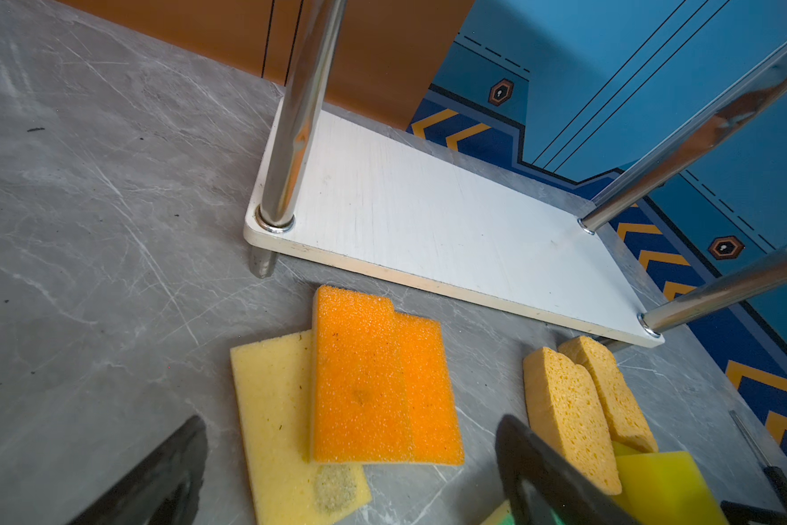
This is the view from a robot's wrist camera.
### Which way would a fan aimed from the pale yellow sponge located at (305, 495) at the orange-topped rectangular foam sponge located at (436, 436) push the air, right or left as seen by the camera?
right

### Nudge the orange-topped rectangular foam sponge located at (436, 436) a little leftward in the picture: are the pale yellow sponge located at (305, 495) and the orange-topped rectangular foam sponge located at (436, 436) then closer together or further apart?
closer together

